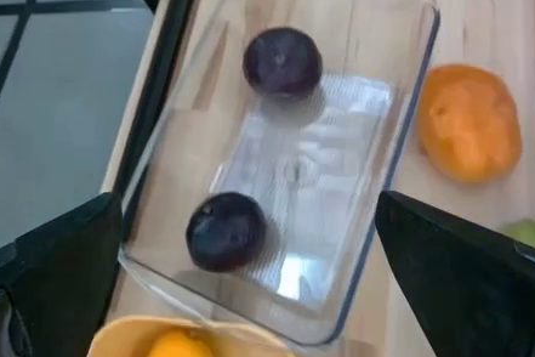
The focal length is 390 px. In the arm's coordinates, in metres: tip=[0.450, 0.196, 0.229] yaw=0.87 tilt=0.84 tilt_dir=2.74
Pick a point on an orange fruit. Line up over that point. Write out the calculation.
Orange fruit: pixel (467, 122)
Where the gripper would land: (319, 288)
Error right in the picture ~ 0.113 m
Error up in the picture ~ 0.097 m
Picture right, in the arm's axes = (cos(yaw), sin(yaw)) = (cos(0.87), sin(0.87)) = (0.645, 0.764)
Picture up, in the arm's axes = (-sin(yaw), cos(yaw)) = (-0.764, 0.645)
Move = error right * picture right + error up * picture up = 0.113 * (0.645, 0.764) + 0.097 * (-0.764, 0.645) = (-0.001, 0.149) m
New position = tip + move = (0.450, 0.196) + (-0.001, 0.149) = (0.449, 0.345) m
Distance to move = sqrt((-0.001)**2 + 0.149**2) = 0.149 m
Lined up already (within 0.02 m)? 0.149 >= 0.02, so no
